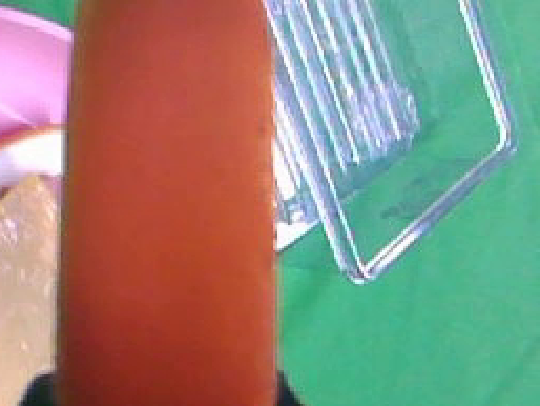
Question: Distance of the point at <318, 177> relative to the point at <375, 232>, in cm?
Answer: The distance is about 5.4 cm.

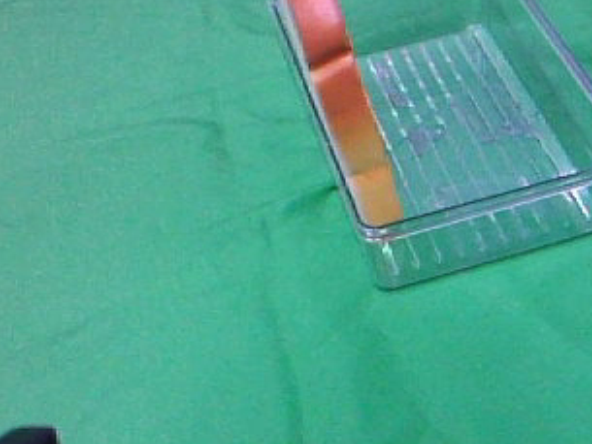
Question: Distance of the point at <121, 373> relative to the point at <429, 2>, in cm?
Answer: The distance is about 27.6 cm.

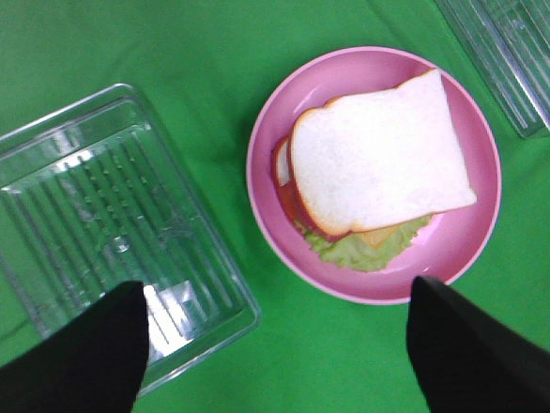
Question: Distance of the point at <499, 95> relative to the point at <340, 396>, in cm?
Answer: The distance is about 29.9 cm.

